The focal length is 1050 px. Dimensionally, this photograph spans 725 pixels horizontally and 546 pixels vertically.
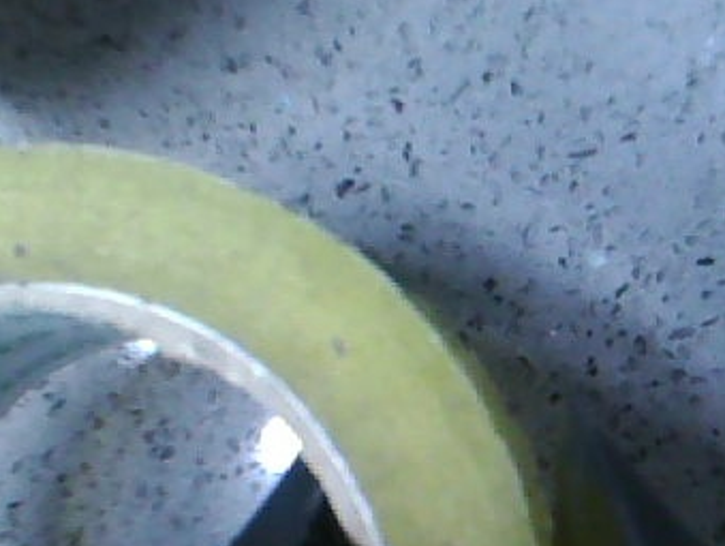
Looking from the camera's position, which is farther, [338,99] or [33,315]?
[338,99]

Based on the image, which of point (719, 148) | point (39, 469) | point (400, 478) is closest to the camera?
point (400, 478)

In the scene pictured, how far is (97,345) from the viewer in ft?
0.47

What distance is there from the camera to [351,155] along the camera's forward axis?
0.19 meters

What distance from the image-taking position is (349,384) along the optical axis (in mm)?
99

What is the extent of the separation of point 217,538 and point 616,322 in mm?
78

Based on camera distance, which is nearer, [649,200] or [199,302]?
[199,302]

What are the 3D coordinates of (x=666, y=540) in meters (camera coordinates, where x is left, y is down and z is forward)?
(-0.026, 0.023, 0.088)

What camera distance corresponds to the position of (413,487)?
9.7 cm

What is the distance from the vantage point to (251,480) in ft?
0.61

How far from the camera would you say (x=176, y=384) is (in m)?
0.19

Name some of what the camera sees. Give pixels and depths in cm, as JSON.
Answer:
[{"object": "roll", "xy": [317, 367], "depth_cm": 9.9}]

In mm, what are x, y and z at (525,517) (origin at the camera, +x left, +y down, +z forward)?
(-15, 22, 96)

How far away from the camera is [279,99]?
19.6 centimetres

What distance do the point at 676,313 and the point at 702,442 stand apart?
2.1cm

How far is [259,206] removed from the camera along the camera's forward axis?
10.1 cm

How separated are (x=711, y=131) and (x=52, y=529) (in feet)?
0.44
